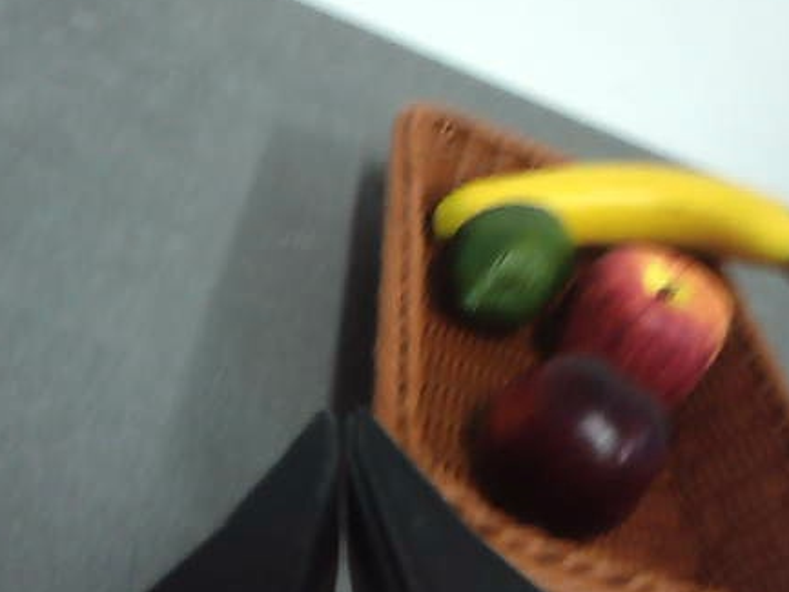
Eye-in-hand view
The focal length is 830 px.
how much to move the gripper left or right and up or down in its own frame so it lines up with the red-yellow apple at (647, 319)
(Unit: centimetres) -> right by 12.8 cm / down by 8.5 cm
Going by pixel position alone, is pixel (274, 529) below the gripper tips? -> yes
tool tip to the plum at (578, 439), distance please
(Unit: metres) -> 0.185 m
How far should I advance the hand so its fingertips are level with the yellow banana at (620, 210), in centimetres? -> 30.5 cm
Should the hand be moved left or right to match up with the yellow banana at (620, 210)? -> right
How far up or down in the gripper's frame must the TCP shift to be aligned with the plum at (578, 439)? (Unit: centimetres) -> down by 9.5 cm
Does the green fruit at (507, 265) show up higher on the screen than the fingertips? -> yes
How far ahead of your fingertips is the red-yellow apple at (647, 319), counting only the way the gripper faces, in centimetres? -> 21.2 cm
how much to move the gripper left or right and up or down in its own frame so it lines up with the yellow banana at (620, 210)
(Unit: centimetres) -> right by 14.3 cm / down by 6.8 cm
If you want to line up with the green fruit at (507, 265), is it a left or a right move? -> right
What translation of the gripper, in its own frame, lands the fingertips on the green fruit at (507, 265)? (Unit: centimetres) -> right by 7.3 cm / down by 7.2 cm / forward by 24.1 cm
